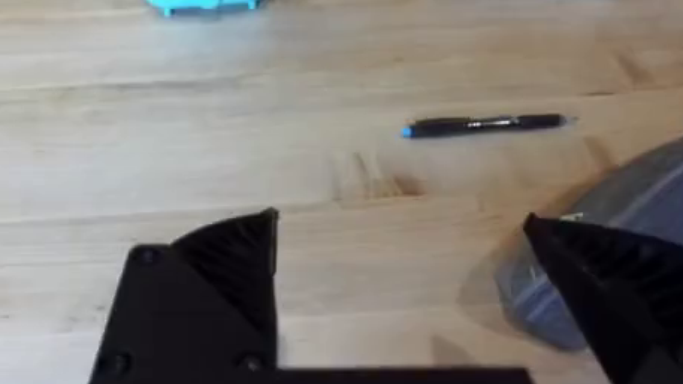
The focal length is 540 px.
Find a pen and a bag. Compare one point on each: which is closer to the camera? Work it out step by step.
Pen: pixel (489, 126), depth ≈ 45.4 cm
Bag: pixel (671, 206), depth ≈ 32.6 cm
Compare the depths: 32.6 < 45.4
Closer: bag
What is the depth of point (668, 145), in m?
0.366
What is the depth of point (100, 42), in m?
0.522
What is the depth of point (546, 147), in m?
0.446
